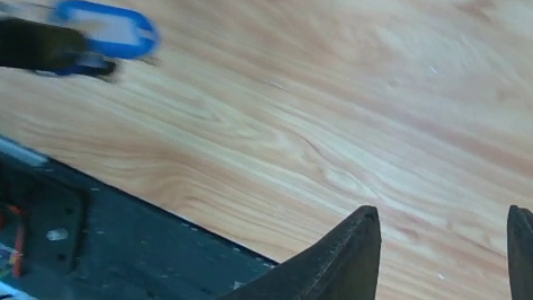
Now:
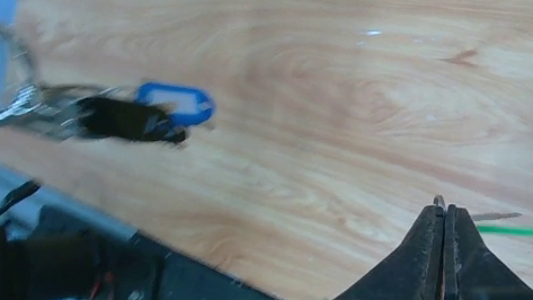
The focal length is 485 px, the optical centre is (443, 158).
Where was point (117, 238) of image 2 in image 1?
[22, 163]
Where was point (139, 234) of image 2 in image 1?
[51, 160]
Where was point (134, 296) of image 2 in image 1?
[54, 234]
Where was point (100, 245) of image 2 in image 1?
out of view
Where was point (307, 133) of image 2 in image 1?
[277, 67]
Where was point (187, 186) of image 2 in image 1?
[116, 111]
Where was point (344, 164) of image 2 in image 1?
[324, 108]
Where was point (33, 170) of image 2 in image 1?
out of view
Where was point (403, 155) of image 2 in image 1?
[398, 107]
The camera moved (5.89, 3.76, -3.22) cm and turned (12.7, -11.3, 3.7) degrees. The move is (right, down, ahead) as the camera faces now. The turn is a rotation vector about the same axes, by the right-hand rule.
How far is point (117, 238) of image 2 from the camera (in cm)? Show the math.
Same point in image 1: (22, 163)
Lens distortion: too large to triangulate
Depth by eye ≈ 45.5 cm
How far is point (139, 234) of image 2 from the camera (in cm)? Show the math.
Same point in image 1: (51, 160)
Lens distortion: too large to triangulate
Depth by eye ≈ 45.0 cm
